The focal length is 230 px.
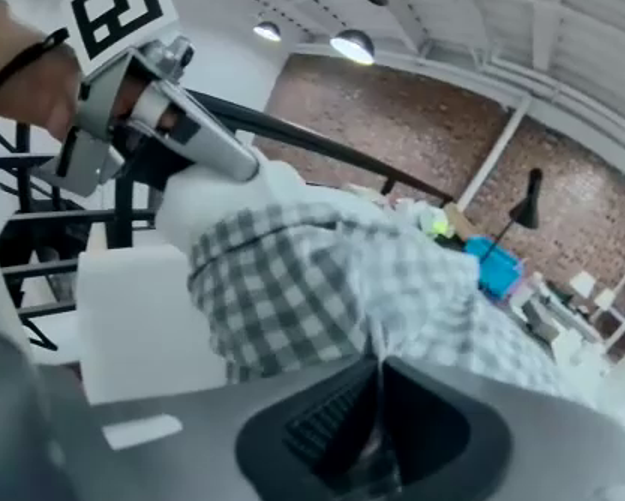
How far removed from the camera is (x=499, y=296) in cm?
77.3

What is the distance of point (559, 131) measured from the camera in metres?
1.364

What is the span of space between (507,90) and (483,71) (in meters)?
0.469

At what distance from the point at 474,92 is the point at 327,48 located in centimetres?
338.5

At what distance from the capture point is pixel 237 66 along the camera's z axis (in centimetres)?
465.9

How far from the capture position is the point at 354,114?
11.829 feet

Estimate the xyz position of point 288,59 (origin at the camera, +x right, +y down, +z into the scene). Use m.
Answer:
(-0.943, -5.004, 5.110)

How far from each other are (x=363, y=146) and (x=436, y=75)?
1603mm

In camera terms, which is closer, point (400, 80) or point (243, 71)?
point (400, 80)

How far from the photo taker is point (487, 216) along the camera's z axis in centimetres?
215.6

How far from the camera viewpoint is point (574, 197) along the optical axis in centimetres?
135.7

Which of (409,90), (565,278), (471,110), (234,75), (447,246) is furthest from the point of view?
(234,75)

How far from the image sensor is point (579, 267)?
53.64 inches

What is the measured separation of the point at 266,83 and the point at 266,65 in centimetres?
46.8

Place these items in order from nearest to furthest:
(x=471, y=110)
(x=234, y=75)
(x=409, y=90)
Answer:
(x=471, y=110) → (x=409, y=90) → (x=234, y=75)

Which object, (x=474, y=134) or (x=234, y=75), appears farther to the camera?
(x=234, y=75)

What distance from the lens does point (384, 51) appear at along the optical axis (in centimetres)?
283.6

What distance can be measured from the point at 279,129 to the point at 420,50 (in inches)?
140.63

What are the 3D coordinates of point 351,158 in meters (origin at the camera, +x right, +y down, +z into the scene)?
(0.183, -0.472, 1.098)

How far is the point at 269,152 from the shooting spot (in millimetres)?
5661

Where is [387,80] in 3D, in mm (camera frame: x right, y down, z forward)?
(1069, -2842, 3067)

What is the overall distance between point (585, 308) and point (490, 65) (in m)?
3.009

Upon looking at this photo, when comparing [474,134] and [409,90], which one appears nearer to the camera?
[474,134]
